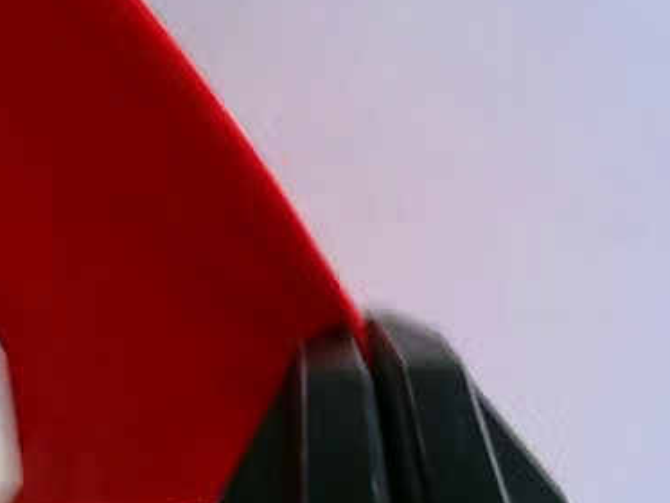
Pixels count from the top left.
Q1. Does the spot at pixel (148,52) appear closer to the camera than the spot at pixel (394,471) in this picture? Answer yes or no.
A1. no

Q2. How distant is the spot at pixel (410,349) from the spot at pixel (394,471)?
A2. 0.6 inches

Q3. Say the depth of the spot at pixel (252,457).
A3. 2.6 inches

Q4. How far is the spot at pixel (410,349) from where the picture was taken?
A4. 3.0 inches

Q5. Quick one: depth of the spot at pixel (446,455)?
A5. 2.5 inches

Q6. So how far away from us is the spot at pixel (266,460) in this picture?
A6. 2.6 inches

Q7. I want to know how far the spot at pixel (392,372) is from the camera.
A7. 2.8 inches

